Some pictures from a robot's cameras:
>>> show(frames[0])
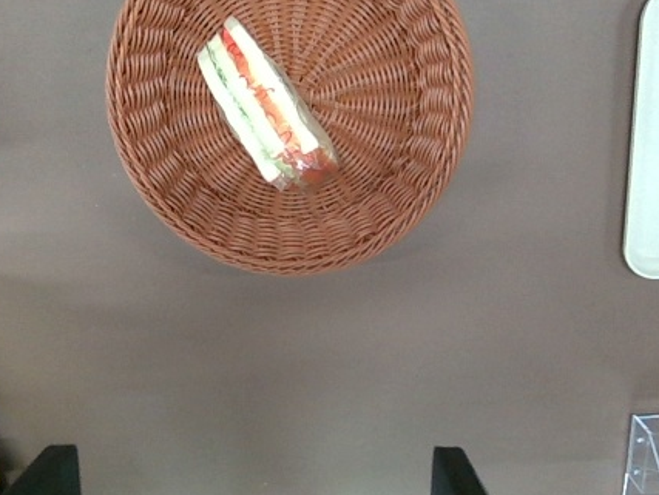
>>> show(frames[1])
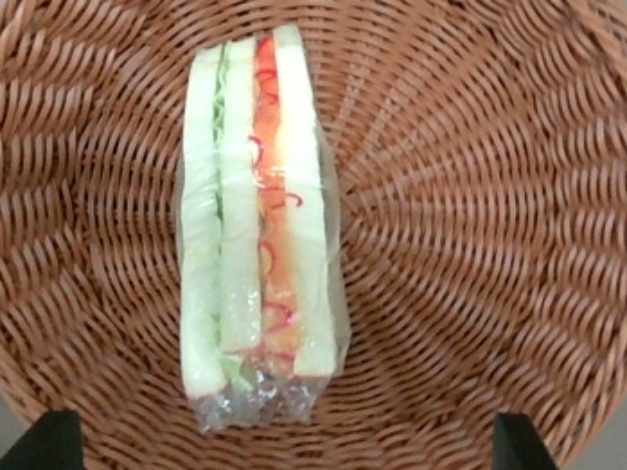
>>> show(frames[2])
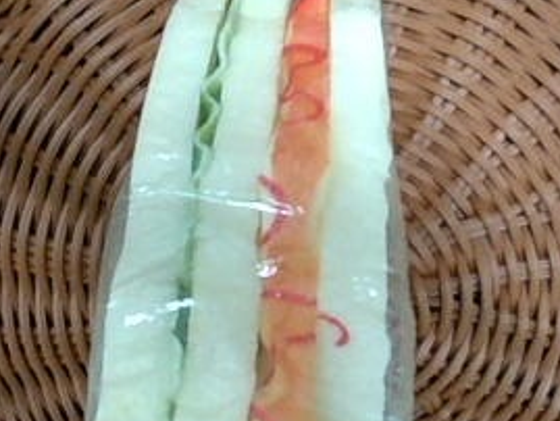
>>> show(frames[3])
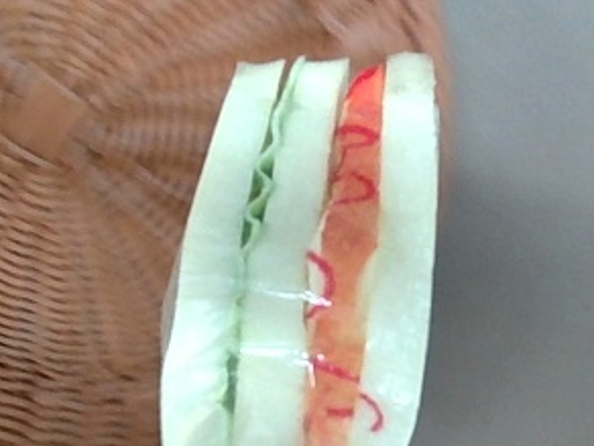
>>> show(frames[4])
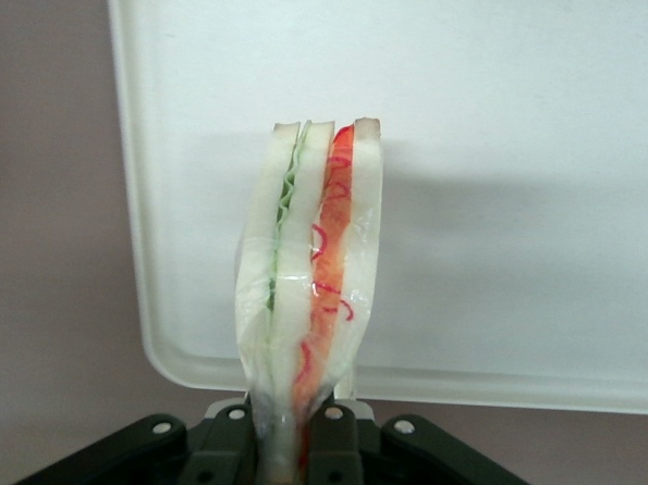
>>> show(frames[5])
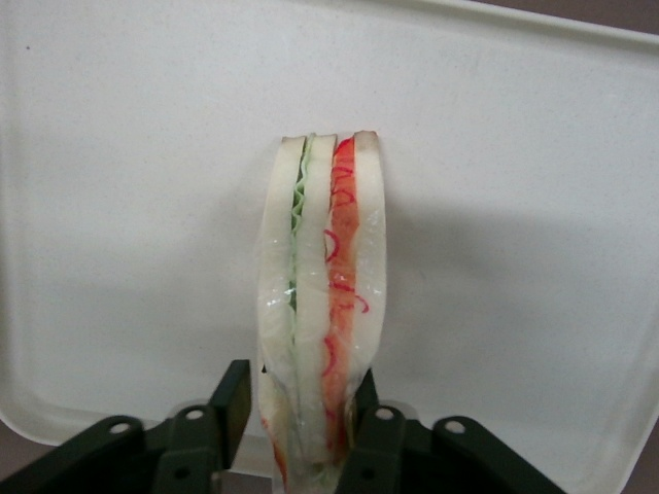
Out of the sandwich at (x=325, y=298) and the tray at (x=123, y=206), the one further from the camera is the tray.
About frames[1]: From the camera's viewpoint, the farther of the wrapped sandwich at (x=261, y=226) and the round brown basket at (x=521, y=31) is the round brown basket.
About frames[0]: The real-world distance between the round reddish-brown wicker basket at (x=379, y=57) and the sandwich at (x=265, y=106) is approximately 12.6cm.
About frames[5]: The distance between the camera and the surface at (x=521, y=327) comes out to 21.9cm.
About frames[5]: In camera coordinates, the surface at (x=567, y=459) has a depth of 24.4cm.
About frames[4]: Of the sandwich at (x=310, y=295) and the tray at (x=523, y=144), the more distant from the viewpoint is the tray.
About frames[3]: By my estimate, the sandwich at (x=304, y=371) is 12.9cm from the camera.
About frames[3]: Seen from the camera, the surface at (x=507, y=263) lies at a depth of 31.7cm.
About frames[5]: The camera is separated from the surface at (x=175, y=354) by 23.1cm.
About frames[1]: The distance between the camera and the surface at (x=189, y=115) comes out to 26.6cm.
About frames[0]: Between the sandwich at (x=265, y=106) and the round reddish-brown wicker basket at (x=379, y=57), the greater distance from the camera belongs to the round reddish-brown wicker basket.
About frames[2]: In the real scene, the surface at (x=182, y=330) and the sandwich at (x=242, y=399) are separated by 1.6cm, point to point.
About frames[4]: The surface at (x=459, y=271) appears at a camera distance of 26.2cm.
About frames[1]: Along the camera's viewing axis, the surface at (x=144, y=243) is 32.2cm out.
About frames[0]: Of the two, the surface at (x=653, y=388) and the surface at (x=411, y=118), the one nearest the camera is the surface at (x=411, y=118).
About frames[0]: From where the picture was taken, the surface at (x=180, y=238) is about 57.0cm away.
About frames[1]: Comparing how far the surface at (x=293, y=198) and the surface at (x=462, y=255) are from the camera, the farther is the surface at (x=462, y=255).
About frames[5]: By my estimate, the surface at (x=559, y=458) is 24.4cm from the camera.
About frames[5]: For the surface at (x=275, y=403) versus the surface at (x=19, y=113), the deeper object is the surface at (x=19, y=113).
